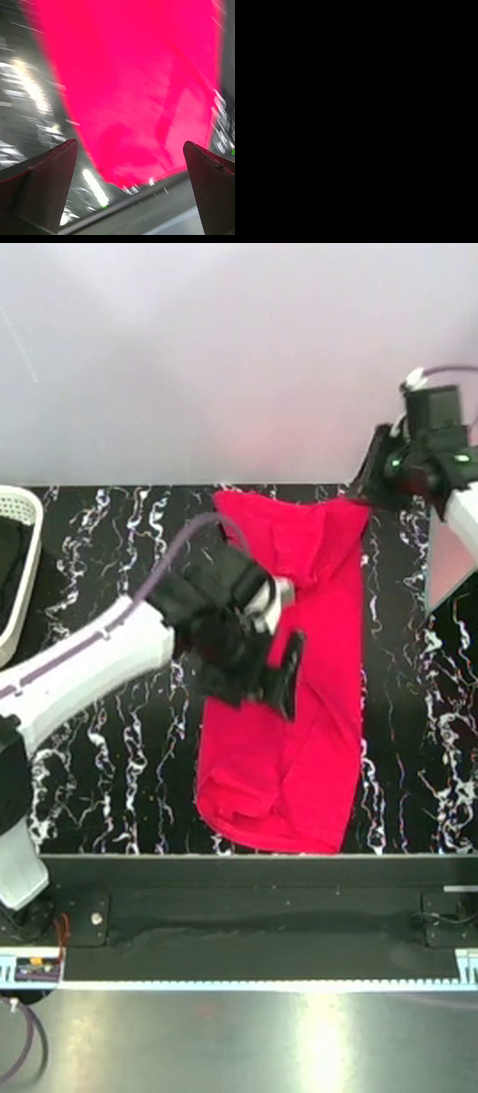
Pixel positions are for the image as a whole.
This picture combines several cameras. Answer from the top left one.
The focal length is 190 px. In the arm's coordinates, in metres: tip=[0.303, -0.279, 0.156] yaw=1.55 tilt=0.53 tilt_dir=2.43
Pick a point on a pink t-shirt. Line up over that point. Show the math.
Pink t-shirt: at (132, 78)
Spot straight below the gripper: (97, 91)
Gap right in the image ≈ 0.051 m
Gap up in the image ≈ 0.014 m
Image right, in the arm's axes = (cos(yaw), sin(yaw)) = (cos(1.55), sin(1.55)) = (0.021, 1.000)
Image up, in the arm's axes = (-sin(yaw), cos(yaw)) = (-1.000, 0.021)
Move = gap right × image right + gap up × image up = 0.051 × (0.021, 1.000) + 0.014 × (-1.000, 0.021) = (-0.013, 0.051) m
Goal = tip + move = (0.303, -0.279) + (-0.013, 0.051) = (0.290, -0.228) m
Length of the move = √((-0.013)² + 0.051²) = 0.053 m
Lined up to begin with (within 0.02 m)? 0.053 ≥ 0.02, so no
